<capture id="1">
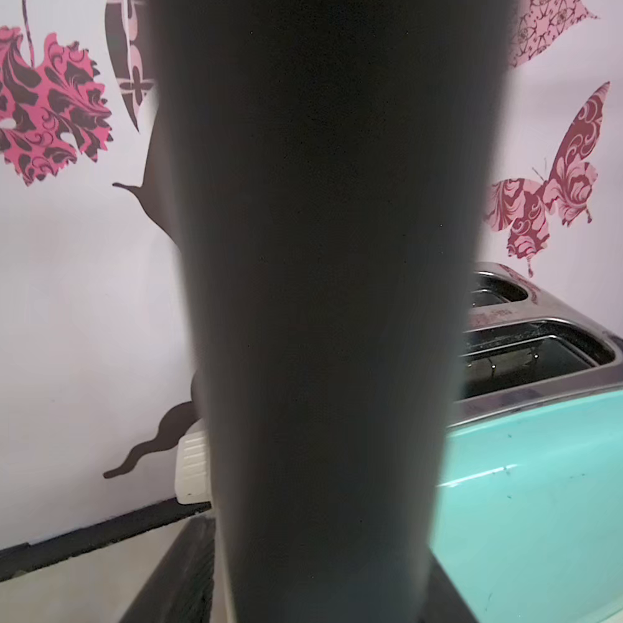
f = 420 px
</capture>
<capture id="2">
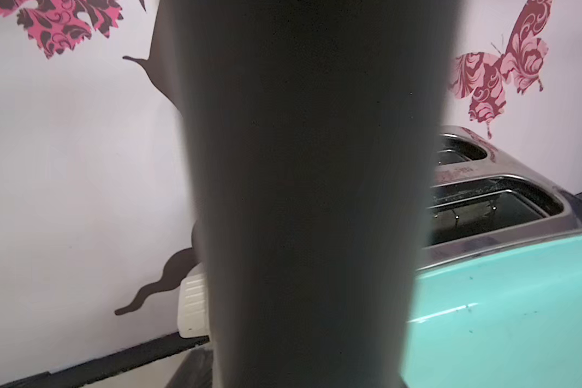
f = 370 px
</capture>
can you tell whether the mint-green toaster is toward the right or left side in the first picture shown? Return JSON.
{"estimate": "right"}

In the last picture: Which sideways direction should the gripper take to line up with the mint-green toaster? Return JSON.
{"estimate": "right"}

